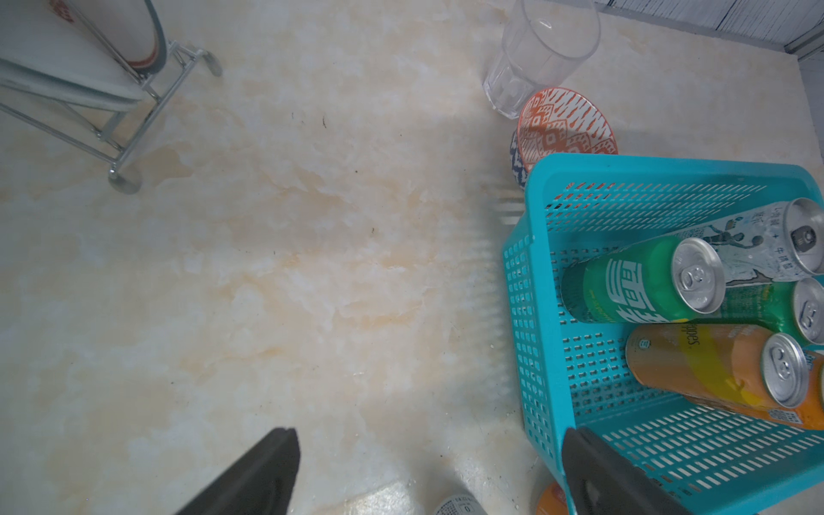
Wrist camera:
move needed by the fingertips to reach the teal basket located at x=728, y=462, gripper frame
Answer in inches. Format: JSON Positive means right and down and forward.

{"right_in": 10.6, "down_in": 6.5, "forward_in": 3.5}

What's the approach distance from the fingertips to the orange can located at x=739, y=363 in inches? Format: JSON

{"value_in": 4.3}

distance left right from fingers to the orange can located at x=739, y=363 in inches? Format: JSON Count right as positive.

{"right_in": 9.9}

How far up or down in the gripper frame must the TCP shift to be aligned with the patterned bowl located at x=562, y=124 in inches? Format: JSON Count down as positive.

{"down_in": -3.1}

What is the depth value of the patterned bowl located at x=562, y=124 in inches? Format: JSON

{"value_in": 11.9}

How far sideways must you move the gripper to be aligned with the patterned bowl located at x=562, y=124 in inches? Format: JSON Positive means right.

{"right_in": 5.8}

